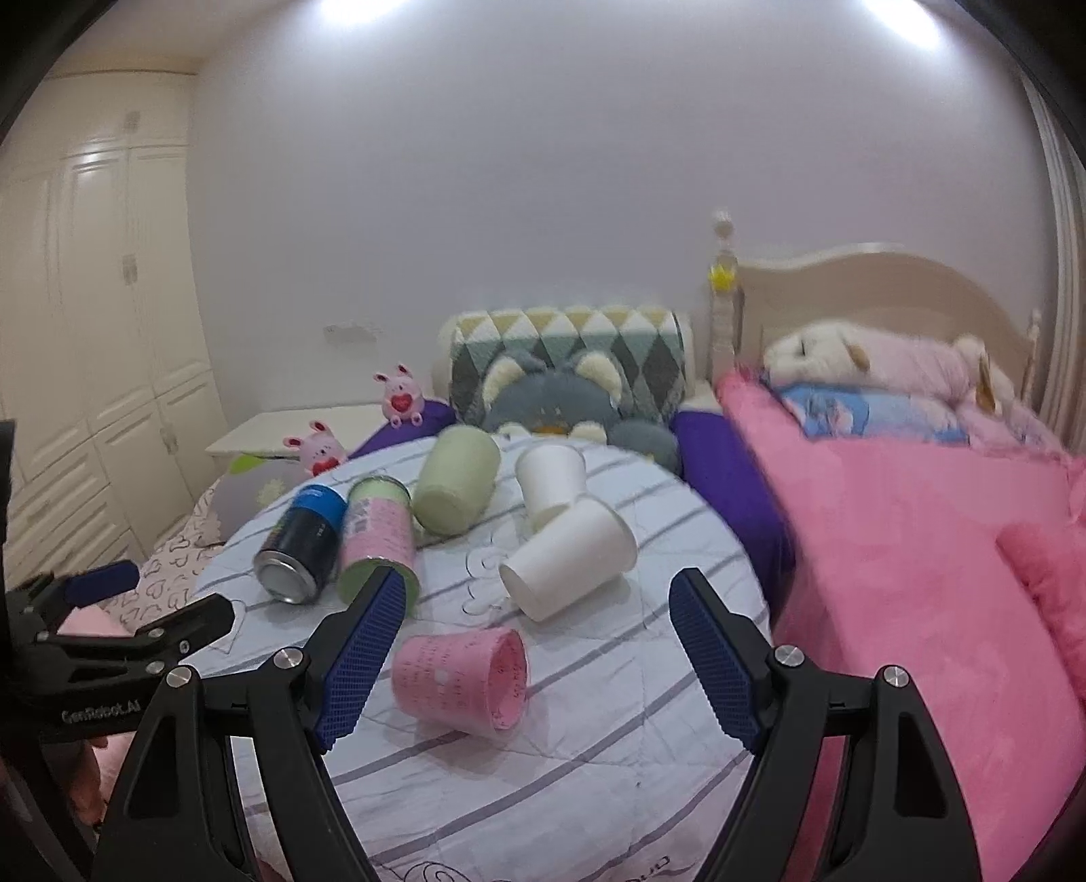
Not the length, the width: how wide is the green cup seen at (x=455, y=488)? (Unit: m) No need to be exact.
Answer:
approximately 0.08 meters
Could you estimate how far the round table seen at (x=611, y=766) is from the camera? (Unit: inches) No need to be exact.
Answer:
approximately 7 inches
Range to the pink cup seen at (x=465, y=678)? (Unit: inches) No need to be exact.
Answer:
approximately 8 inches
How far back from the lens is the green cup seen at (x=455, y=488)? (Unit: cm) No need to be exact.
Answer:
approximately 39 centimeters
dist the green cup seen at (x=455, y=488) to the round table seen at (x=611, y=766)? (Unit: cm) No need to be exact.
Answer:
approximately 27 centimeters
